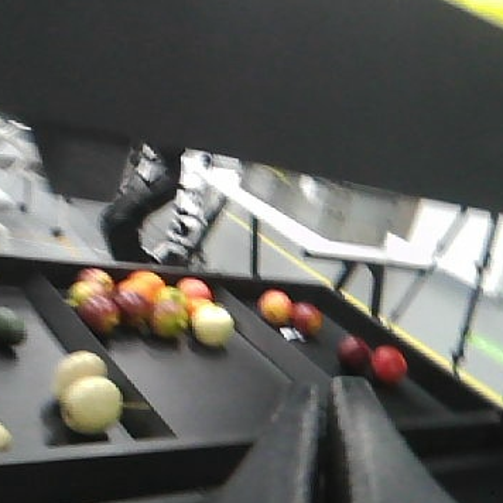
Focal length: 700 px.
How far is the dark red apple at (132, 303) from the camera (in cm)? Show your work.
Actual size ≈ 7.5 cm
Edge pixels: (127, 290), (142, 325)
Size in the image = sqrt((142 - 127)^2 + (325 - 290)^2) = 38 px
Distance = focal length * actual size / size in the image = 700 * 7.5 / 38 = 138.2 cm
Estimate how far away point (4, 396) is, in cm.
103.6
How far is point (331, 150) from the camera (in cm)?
34.0
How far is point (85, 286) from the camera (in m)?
1.355
